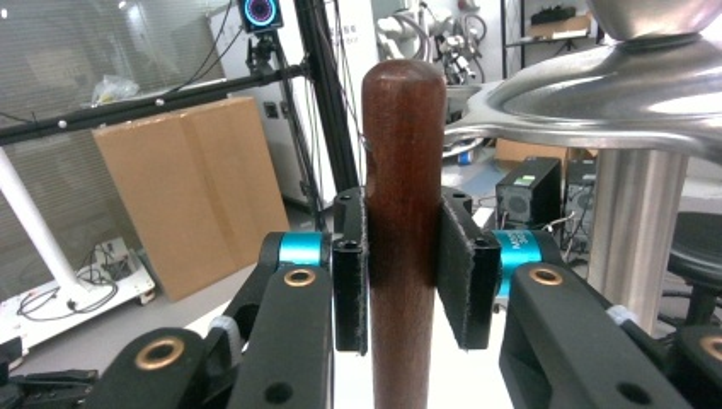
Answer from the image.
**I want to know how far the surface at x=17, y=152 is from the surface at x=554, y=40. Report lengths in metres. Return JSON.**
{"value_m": 3.68}

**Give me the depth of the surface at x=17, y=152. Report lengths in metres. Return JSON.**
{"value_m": 1.92}

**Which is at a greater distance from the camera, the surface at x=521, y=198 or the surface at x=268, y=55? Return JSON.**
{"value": "surface at x=521, y=198"}

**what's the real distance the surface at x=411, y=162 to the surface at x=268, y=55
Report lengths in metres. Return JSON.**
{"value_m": 1.39}

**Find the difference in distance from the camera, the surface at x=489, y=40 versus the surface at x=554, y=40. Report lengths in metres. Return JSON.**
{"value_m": 0.45}

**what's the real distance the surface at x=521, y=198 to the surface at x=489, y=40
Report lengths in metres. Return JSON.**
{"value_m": 2.36}

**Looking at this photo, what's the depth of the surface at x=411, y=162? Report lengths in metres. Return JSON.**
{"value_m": 0.09}

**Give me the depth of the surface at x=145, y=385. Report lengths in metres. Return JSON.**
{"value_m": 0.05}

